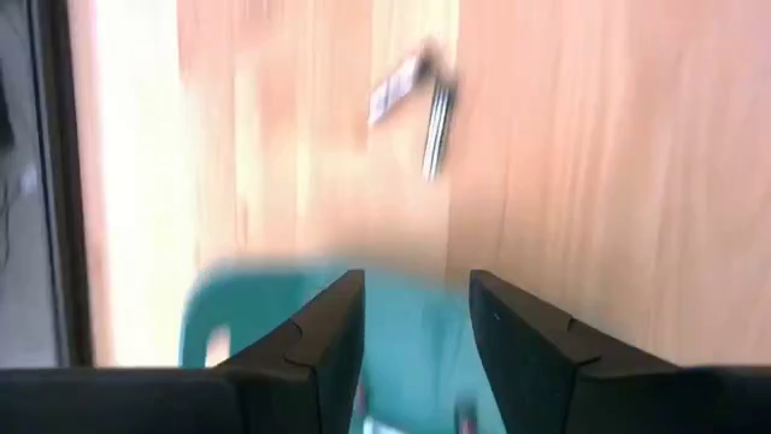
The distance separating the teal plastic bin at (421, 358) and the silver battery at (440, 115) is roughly 13.0 centimeters.
